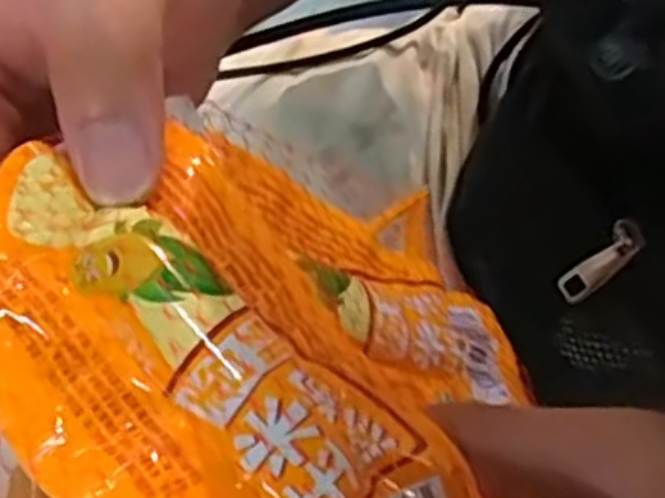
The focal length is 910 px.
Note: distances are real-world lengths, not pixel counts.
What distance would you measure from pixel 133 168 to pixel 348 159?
11.81 inches

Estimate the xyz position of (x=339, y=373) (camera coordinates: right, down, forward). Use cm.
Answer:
(0.1, 2.3, 16.9)

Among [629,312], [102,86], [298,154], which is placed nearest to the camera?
[102,86]

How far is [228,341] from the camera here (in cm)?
15.5

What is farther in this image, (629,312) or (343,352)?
(629,312)

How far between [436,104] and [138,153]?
318 mm

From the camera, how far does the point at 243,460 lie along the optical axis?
0.147 meters

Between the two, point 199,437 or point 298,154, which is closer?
point 199,437

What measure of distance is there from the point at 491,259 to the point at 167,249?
0.276 metres

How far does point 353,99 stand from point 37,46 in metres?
0.284

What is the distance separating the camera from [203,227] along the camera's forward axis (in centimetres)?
18.0

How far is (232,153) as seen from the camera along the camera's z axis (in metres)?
0.233

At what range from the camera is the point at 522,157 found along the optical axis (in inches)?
16.74

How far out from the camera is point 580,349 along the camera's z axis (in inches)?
14.47

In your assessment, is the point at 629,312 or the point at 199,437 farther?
the point at 629,312

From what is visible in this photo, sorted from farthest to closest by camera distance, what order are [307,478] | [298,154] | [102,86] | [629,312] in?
1. [298,154]
2. [629,312]
3. [102,86]
4. [307,478]

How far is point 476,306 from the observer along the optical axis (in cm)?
28.8

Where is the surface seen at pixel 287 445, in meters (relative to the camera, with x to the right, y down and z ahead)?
(-0.007, 0.032, 0.148)

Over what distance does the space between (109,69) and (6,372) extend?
57 millimetres

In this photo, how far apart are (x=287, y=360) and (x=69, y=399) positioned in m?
0.038

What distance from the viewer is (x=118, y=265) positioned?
161mm

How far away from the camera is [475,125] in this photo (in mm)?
467

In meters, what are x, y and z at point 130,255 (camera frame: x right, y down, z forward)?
(-0.036, 0.001, 0.162)
